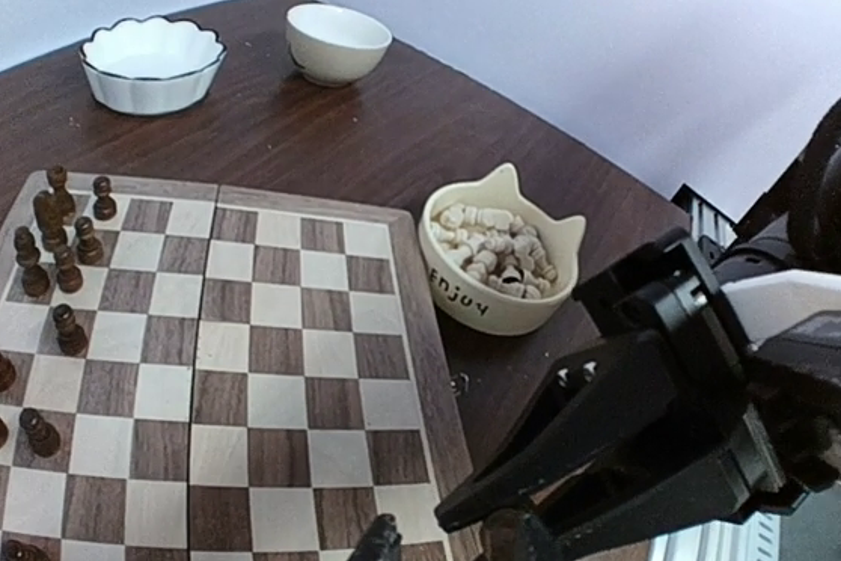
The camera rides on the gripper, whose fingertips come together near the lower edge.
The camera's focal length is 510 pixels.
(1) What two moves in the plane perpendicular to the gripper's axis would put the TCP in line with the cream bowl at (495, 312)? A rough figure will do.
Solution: right: 24 millimeters, then down: 78 millimeters
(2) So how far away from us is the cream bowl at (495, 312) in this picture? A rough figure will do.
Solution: approximately 343 millimeters
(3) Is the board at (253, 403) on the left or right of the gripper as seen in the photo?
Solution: left
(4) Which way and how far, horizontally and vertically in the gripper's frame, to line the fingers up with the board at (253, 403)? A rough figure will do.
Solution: left: 102 millimeters, then down: 67 millimeters
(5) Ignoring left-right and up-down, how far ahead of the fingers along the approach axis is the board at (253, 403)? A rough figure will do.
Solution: approximately 122 millimeters
